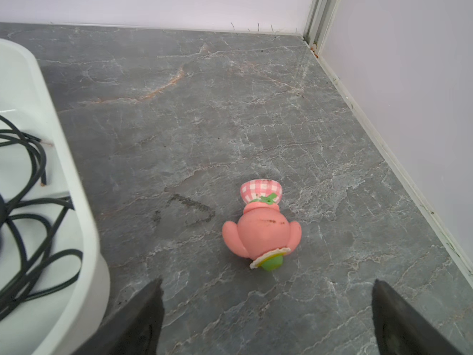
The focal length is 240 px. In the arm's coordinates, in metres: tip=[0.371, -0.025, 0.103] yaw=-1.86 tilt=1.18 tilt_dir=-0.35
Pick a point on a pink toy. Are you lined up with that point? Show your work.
Pink toy: pixel (264, 237)
Spot straight below the gripper: (243, 330)
Error right in the picture ≈ 0.009 m
Error up in the picture ≈ 0.047 m
Picture right, in the arm's axes = (cos(yaw), sin(yaw)) = (cos(-1.86), sin(-1.86)) = (-0.285, -0.958)
Picture up, in the arm's axes = (-sin(yaw), cos(yaw)) = (0.958, -0.285)
Move = error right × picture right + error up × picture up = 0.009 × (-0.285, -0.958) + 0.047 × (0.958, -0.285) = (0.042, -0.022) m
New position = tip + move = (0.371, -0.025) + (0.042, -0.022) = (0.413, -0.047) m
Distance to move = √(0.042² + (-0.022)²) = 0.047 m
Lined up (within 0.02 m)? 0.047 ≥ 0.02, so no
